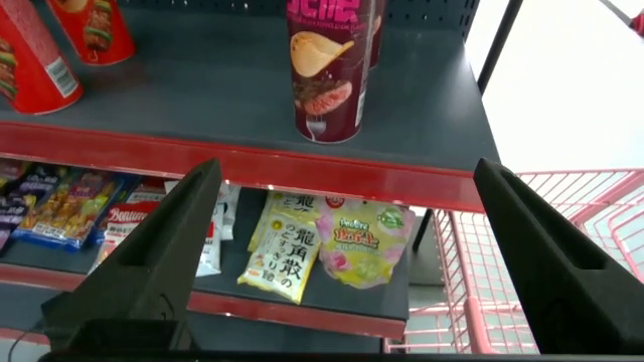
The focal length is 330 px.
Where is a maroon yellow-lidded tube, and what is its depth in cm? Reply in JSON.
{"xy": [91, 19], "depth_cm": 37.9}
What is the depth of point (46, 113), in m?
0.35
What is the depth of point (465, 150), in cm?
31.2
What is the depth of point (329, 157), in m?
0.31
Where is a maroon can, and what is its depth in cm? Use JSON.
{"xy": [329, 23], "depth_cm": 23.1}
